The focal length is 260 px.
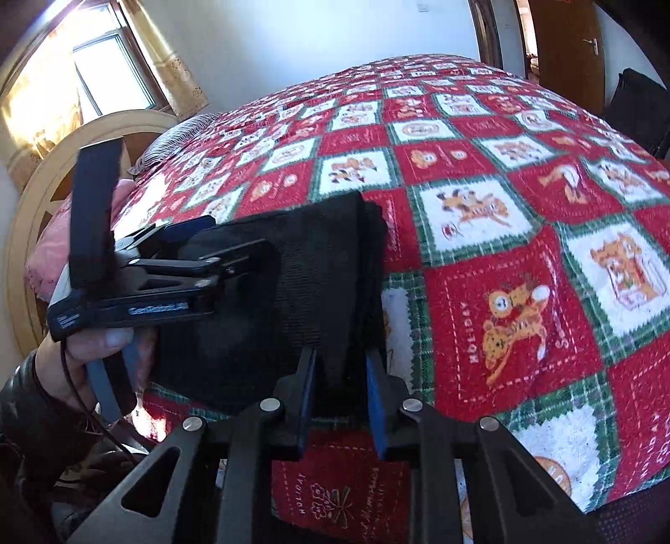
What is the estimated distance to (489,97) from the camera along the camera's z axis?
13.01 inches

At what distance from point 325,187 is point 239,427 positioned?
235mm

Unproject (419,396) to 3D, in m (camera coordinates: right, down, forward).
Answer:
(0.039, 0.051, 0.109)

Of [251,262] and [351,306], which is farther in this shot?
[251,262]

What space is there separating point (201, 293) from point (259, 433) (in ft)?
0.253

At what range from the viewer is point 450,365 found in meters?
0.112

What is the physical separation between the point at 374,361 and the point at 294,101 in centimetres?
82.9

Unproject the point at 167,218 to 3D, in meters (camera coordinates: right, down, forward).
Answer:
(-0.306, -0.125, 0.377)

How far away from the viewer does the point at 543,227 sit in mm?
121

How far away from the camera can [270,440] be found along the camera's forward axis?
2.50 inches

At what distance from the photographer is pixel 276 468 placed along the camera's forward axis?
4.72 inches

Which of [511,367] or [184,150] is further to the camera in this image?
[184,150]

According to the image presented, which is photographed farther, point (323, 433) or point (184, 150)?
point (184, 150)

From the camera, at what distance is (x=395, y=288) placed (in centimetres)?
15.3

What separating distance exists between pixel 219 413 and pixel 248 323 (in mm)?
69

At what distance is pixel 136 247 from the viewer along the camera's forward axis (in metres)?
0.148

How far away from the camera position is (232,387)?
0.432 ft

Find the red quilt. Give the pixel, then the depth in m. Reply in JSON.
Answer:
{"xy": [524, 292], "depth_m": 0.111}
